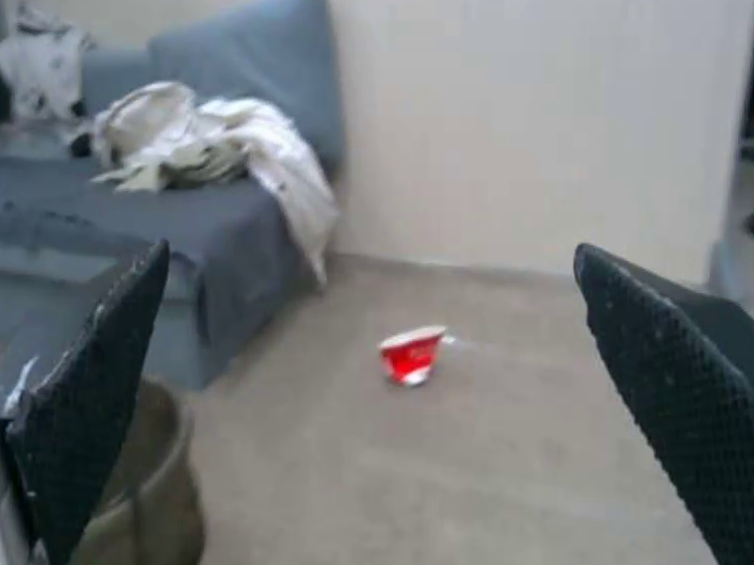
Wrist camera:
The red cup width? Report lengths in mm.
=> 124 mm
The red cup and the can: which is further from the camera?
=> the red cup
